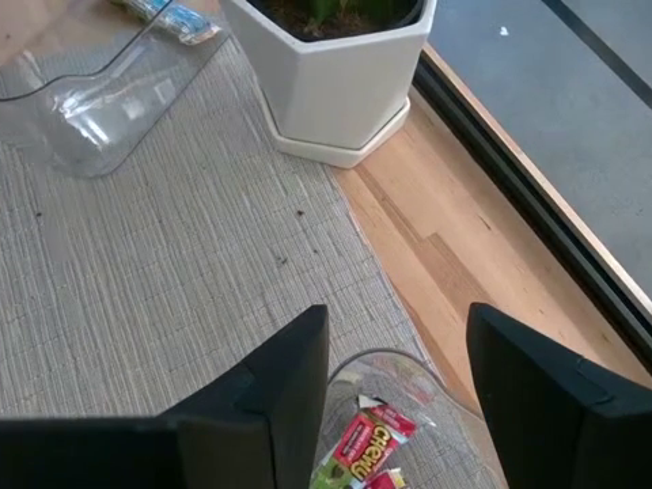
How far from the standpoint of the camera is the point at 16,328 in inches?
12.40

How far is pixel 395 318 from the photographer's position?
0.319 meters

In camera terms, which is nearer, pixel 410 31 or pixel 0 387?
pixel 410 31

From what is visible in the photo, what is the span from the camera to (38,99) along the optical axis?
1.275 ft

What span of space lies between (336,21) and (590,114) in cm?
151.5

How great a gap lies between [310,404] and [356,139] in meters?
0.276

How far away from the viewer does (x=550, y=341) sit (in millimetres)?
80

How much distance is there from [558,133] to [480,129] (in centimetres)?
124.9

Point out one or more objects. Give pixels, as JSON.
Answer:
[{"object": "blue-and-white bar", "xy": [170, 14]}]

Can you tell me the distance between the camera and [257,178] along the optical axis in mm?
362

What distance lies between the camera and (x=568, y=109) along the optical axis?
56.96 inches

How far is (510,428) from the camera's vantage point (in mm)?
80

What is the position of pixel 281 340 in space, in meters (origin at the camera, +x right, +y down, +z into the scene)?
(-0.008, 0.018, 0.086)

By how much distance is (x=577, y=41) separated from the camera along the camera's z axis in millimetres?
1574

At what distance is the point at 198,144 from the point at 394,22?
0.195m

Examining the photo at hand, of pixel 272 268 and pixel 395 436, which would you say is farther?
pixel 272 268

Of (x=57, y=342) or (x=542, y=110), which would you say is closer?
(x=57, y=342)

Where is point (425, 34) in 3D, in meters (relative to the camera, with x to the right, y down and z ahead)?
(0.056, -0.117, 0.242)
